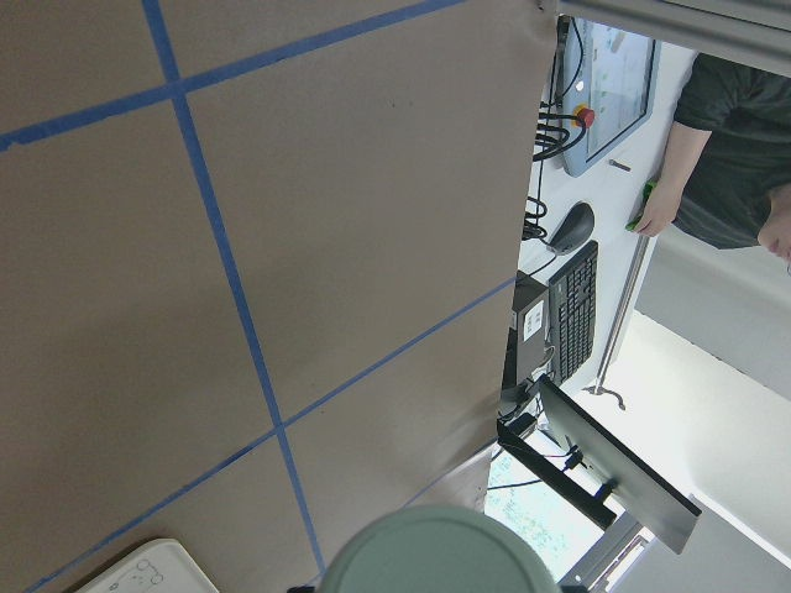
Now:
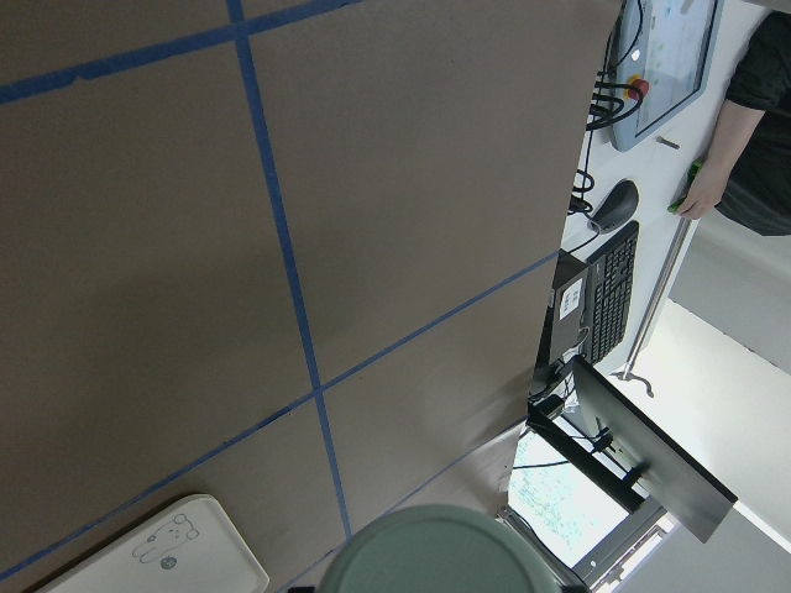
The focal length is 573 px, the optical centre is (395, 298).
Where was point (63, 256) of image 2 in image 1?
[7, 314]
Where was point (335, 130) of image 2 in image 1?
[280, 176]
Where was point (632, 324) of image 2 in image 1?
[599, 339]
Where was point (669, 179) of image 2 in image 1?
[624, 199]
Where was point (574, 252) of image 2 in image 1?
[534, 275]
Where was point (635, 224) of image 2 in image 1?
[594, 243]
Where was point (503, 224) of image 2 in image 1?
[457, 254]
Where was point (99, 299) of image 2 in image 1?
[46, 354]
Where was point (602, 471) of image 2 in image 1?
[574, 488]
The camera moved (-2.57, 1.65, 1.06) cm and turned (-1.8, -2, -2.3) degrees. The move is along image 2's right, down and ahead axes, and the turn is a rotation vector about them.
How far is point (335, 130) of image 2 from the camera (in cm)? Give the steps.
Same point in image 1: (280, 176)
Lens distortion: small
Corrected for the turn = (280, 176) rotated by (1.8, 2, 2.3) degrees = (305, 154)
Shift in x = 305 - 335 = -30 px
Pixels from centre = 305 - 395 = -90 px
Depth = (focal length * move right - pixels from centre * move ahead) / shift = (573 * (-2.57) - (-90) * 1.06) / (-30) = (-1472.61 - (-95.4)) / (-30) = -1377.21 / (-30) = 45.9 cm
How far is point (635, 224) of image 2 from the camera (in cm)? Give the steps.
Same point in image 1: (594, 243)
Lens distortion: small
Corrected for the turn = (594, 243) rotated by (1.8, 2, 2.3) degrees = (620, 233)
Shift in x = 620 - 635 = -15 px
Pixels from centre = 620 - 395 = 225 px
Depth = (focal length * move right - pixels from centre * move ahead) / shift = (573 * (-2.57) - 225 * 1.06) / (-15) = (-1472.61 - 238.5) / (-15) = -1711.11 / (-15) = 114.1 cm
